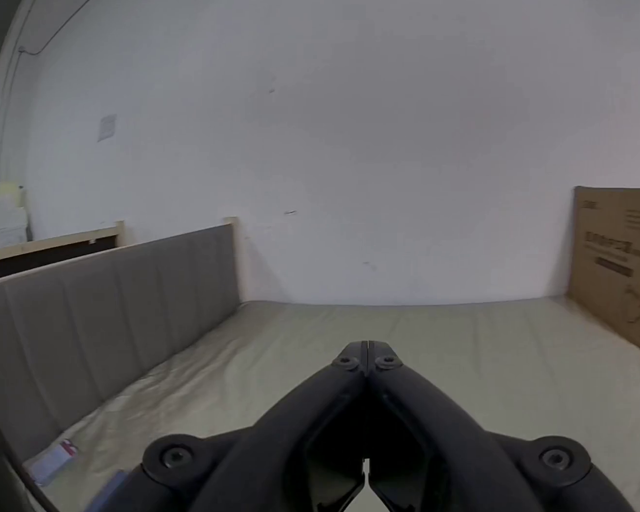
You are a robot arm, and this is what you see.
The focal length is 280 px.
Prompt: Depth comparison between the point at (584, 358) and the point at (281, 218): which is farther?
Response: the point at (281, 218)

Prompt: Depth comparison between the point at (537, 405) and the point at (275, 1): which is farther?
Response: the point at (275, 1)

Prompt: What's the straight distance from the point at (584, 358) over to the point at (537, 405) (centimeters)? No need to be exact. Write numbers in words.
Response: twenty-seven centimetres

Prompt: I want to know how far the point at (300, 16) is from the point at (281, 218). (Unit: centimeters) No need to be exact. Write numbers in words.
Response: ninety-five centimetres

Prompt: In the actual world, the point at (253, 27) is how far from the point at (275, 1) (centimeters)? No need to be exact. Write numbers in words.
Response: seventeen centimetres

